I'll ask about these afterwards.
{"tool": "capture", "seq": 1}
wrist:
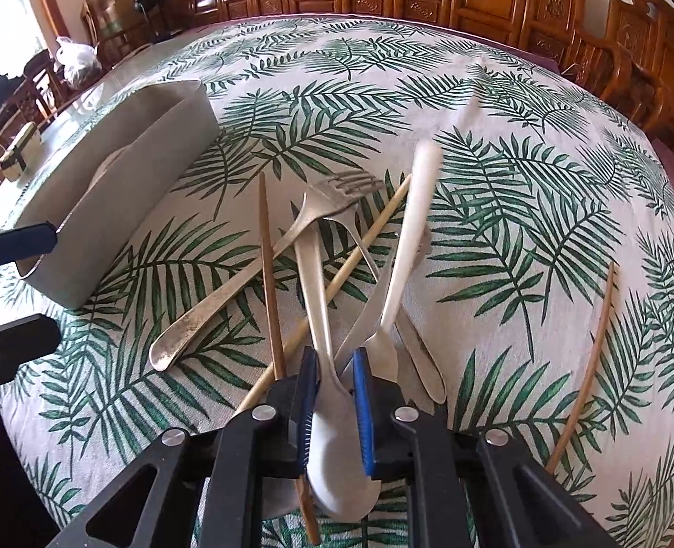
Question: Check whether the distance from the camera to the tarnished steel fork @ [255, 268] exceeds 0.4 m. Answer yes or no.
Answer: No.

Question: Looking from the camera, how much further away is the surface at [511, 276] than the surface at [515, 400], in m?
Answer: It's 0.031 m farther away.

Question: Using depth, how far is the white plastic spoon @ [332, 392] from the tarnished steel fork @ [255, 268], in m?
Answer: roughly 0.079 m

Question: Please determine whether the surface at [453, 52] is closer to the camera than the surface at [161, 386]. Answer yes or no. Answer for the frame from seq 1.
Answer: No.

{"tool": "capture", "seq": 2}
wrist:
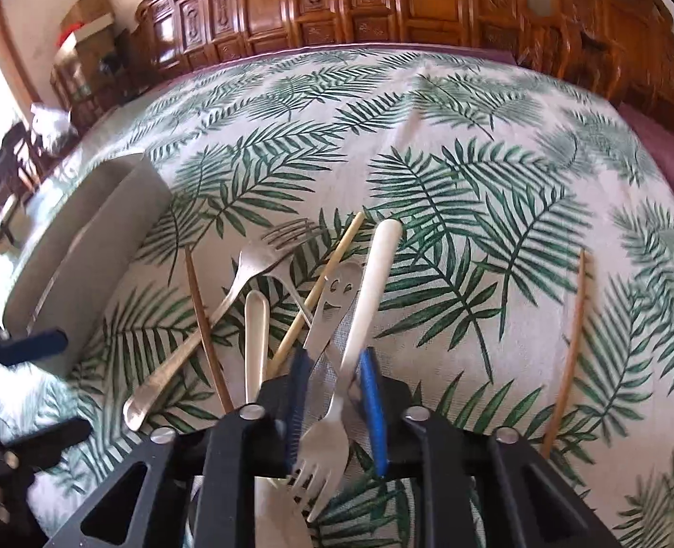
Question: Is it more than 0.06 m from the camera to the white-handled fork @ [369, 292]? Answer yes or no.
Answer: Yes.

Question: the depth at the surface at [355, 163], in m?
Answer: It's roughly 0.217 m from the lens.

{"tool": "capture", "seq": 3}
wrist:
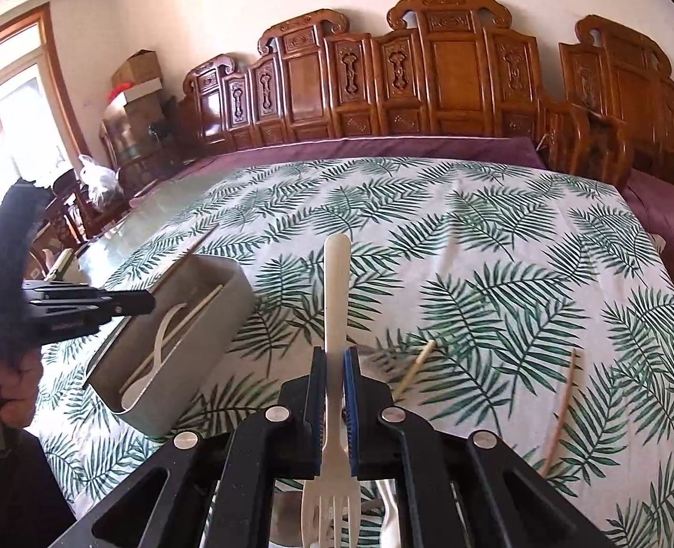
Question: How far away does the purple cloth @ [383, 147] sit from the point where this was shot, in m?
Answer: Estimated at 1.004 m.

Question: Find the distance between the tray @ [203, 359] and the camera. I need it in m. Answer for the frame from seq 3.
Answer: 0.253 m, roughly.

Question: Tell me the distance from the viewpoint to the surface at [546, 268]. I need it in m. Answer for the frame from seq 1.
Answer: I'd estimate 0.146 m.

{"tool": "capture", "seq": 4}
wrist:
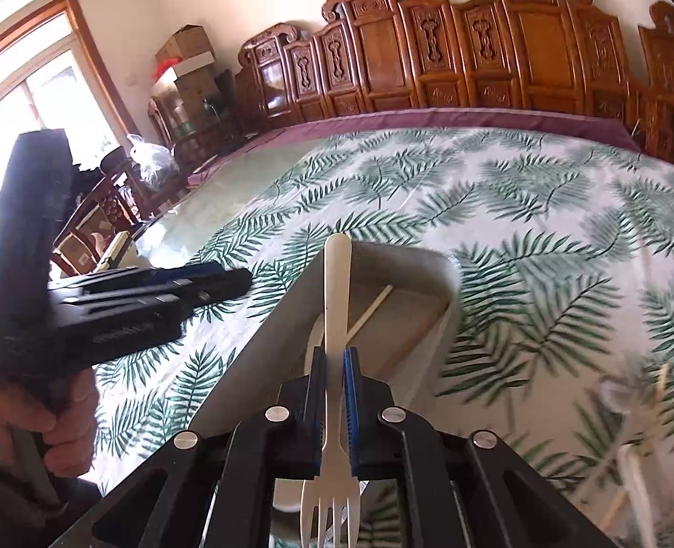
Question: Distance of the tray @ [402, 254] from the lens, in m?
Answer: Depth: 0.225 m.

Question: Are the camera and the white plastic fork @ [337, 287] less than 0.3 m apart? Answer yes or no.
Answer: Yes.

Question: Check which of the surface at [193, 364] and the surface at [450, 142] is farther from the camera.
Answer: I'd go with the surface at [450, 142].

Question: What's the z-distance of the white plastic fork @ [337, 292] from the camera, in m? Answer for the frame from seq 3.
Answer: 0.117 m.

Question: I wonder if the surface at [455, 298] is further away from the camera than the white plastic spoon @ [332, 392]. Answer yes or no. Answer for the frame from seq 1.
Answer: Yes.

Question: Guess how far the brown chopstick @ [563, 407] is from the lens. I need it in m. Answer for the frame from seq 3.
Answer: It's 0.162 m away.

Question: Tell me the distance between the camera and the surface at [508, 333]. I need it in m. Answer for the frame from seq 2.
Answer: 0.128 m or so.

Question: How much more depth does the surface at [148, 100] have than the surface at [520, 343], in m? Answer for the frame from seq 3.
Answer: 1.233 m farther.

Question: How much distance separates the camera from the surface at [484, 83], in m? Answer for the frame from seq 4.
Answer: About 0.848 m from the camera.

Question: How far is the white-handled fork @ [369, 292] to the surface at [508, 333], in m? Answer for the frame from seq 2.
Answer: 0.075 m or so.

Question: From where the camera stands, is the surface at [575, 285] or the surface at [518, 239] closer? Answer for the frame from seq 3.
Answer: The surface at [575, 285] is closer to the camera.

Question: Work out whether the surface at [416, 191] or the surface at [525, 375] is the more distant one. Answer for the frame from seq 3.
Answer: The surface at [416, 191] is further away.

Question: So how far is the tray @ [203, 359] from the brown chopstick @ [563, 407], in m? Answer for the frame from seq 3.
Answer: Roughly 0.321 m.

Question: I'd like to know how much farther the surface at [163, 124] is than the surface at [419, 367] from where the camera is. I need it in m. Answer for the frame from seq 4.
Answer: 1.287 m farther.

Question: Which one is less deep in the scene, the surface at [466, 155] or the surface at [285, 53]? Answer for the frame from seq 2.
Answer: the surface at [466, 155]

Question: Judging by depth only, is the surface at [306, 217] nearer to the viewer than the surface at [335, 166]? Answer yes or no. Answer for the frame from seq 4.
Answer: Yes.

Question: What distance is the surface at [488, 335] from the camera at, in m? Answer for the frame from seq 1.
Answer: I'd estimate 0.131 m.

